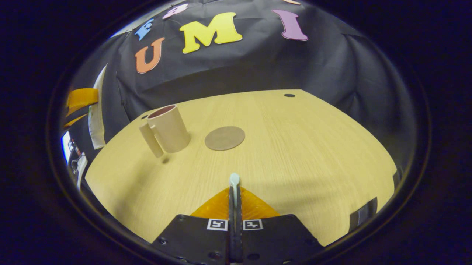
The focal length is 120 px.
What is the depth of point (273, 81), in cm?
58.0
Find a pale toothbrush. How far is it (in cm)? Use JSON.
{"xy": [234, 180], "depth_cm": 15.3}
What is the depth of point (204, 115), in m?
0.413
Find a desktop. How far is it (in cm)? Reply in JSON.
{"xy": [313, 147], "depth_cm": 19.7}
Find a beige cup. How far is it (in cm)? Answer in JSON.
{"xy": [169, 129], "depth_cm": 21.2}
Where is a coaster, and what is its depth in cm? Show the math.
Position in the image: (225, 138)
Edge pixels: (204, 142), (244, 134)
Size in pixels = √((244 - 204)² + (142 - 134)²) = 41 px
True size ≈ 9.4 cm
Depth = focal length × true size / size in pixels = 120 × 9.4 / 41 = 27.5 cm
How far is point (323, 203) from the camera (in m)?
0.098
